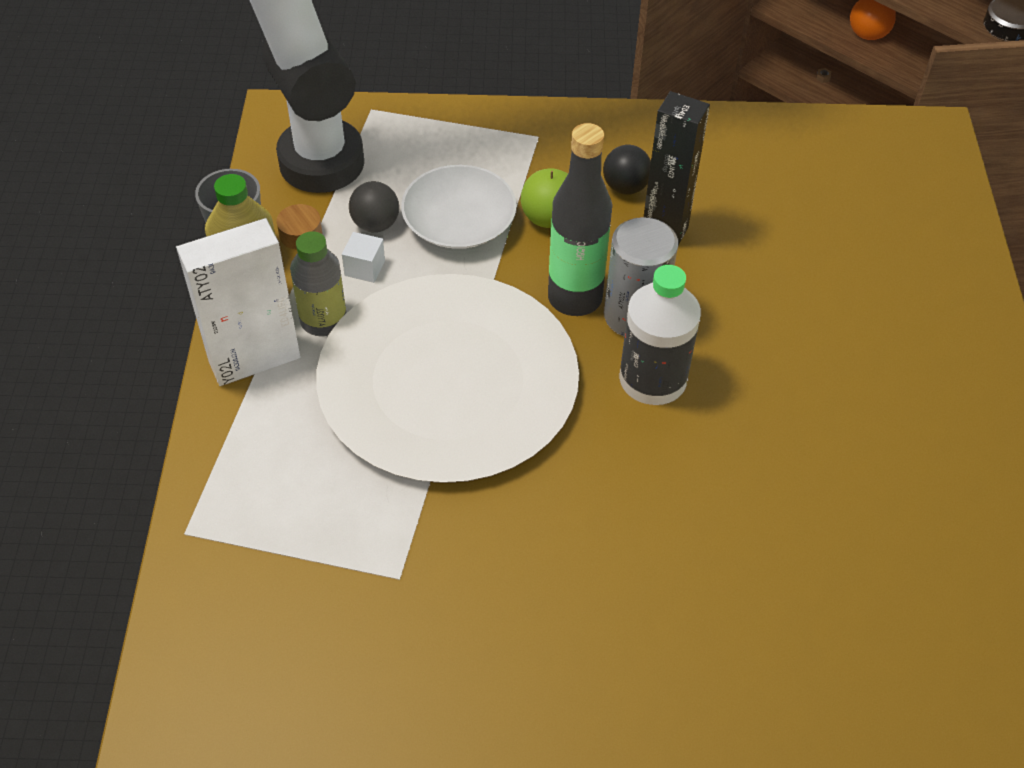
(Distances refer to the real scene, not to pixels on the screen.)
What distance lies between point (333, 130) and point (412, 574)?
0.540m

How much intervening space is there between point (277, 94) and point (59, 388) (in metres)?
1.075

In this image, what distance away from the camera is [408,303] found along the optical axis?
1365 millimetres

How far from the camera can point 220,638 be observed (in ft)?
3.743

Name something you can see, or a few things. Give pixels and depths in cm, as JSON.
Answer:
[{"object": "cube", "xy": [363, 257], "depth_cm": 137.2}]

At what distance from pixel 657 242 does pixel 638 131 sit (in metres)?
0.325

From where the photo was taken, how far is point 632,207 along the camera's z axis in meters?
1.474

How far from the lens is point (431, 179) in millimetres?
1466

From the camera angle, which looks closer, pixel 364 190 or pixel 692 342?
pixel 692 342

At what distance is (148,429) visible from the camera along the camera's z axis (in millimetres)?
2367

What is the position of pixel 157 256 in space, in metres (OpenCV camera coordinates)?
(-0.729, -0.262, 2.629)

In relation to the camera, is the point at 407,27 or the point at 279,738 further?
the point at 407,27

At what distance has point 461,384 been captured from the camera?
1.309 meters

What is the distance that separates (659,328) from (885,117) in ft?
1.818

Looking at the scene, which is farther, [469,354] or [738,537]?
[469,354]

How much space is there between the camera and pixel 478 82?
9.755ft

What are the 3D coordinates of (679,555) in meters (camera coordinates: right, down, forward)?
(0.157, 0.161, 1.198)

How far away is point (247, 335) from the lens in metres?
1.270
